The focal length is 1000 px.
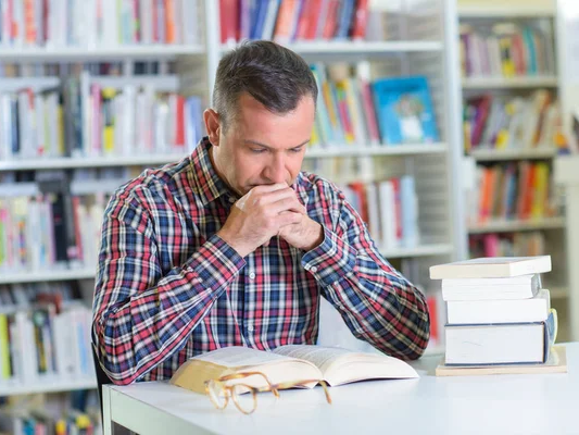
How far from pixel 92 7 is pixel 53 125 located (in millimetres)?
418

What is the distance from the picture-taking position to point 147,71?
3610 mm

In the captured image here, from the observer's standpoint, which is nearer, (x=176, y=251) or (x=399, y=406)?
(x=399, y=406)

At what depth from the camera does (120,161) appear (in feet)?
10.9

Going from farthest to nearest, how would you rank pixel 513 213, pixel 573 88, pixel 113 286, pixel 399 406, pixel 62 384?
pixel 513 213
pixel 573 88
pixel 62 384
pixel 113 286
pixel 399 406

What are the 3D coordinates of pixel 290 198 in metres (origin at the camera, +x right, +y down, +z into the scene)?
(0.00, -0.03, 1.75)

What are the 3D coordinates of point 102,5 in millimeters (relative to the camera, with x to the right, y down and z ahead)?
(-630, -712, 3375)

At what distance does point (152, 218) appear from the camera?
1832mm

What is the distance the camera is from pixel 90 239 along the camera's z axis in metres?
3.36

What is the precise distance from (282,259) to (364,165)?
231cm

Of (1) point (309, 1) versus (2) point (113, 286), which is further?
(1) point (309, 1)

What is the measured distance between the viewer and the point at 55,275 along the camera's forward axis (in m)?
3.28

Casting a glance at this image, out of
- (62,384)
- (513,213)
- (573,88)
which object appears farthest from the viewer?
(513,213)

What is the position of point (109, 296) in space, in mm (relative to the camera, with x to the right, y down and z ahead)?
(-308, 135, 1711)

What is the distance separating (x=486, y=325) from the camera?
5.26ft

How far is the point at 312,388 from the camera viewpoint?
1548mm

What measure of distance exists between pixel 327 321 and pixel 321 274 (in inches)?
12.4

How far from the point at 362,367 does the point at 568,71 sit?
3168 millimetres

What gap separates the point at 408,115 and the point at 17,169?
143cm

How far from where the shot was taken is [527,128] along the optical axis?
5135 millimetres

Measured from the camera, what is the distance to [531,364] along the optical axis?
1614 millimetres

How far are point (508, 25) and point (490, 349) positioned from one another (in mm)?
3958

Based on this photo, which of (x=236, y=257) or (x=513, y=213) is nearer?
(x=236, y=257)
